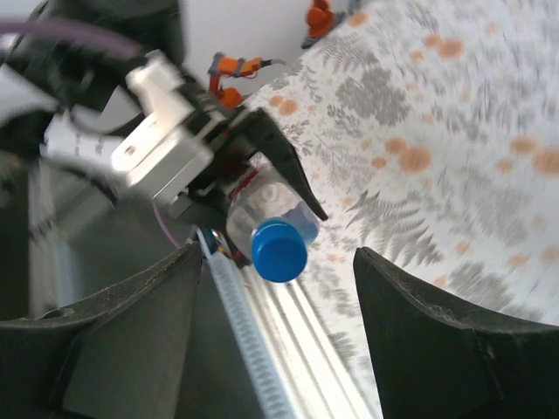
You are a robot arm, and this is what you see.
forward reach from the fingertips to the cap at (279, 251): 0.8 in
